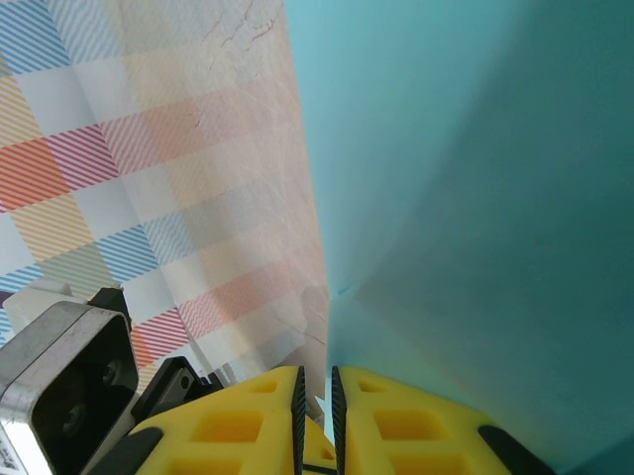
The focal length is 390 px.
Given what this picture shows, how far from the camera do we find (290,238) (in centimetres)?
11.1

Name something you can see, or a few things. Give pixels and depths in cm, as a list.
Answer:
- paper (475,198): 5.0 cm

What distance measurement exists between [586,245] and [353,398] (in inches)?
1.86

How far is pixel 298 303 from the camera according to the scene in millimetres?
127

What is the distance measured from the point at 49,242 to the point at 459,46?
0.709 meters

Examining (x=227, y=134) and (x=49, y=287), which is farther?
(x=49, y=287)

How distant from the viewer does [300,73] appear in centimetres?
7.2

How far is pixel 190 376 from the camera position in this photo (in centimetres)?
19.9

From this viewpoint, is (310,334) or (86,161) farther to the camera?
(86,161)

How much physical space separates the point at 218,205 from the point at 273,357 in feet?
0.265

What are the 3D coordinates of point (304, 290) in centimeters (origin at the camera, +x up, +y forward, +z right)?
(-1.6, 11.8, -0.2)

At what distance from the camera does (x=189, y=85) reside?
0.132 metres

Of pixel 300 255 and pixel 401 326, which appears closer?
pixel 401 326

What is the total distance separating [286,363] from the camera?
0.174 m

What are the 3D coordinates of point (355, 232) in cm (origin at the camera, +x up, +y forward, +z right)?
(0.1, 7.3, 0.8)

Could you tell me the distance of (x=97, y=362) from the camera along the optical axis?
0.428ft

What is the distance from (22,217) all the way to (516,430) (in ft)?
2.309

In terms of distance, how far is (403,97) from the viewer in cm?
5.3
